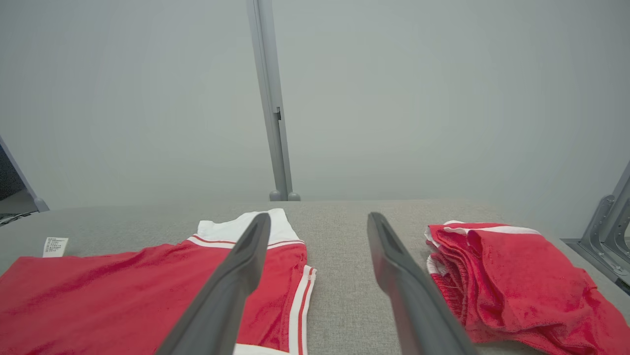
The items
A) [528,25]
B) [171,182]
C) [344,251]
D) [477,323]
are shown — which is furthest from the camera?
[171,182]

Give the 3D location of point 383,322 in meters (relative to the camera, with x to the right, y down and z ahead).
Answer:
(0.066, 0.119, 0.225)

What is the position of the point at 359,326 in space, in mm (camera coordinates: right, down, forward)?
(43, 122, 224)

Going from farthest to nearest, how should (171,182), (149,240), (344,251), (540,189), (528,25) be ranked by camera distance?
1. (171,182)
2. (540,189)
3. (528,25)
4. (149,240)
5. (344,251)

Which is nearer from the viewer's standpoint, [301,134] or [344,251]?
[344,251]

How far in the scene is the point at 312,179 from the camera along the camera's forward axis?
0.769 m

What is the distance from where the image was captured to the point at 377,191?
759 mm

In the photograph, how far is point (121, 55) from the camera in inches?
26.43

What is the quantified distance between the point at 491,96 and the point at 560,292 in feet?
1.899

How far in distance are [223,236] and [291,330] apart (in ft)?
0.609

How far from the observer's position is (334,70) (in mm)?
623

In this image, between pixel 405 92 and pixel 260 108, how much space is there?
40.1 cm

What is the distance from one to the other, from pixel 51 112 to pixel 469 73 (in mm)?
1266

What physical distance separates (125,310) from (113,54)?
77.4 cm

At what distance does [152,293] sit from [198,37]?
2.165ft

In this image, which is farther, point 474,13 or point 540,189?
point 540,189

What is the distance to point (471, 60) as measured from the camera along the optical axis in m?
0.576

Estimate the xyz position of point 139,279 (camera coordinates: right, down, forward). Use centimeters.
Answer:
(-20.6, 10.0, 28.4)

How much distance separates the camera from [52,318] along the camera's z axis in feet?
0.753

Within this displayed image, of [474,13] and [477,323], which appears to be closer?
[477,323]

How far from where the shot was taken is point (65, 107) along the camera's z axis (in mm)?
755

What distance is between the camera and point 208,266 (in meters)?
0.289

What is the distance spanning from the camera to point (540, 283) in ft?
0.682
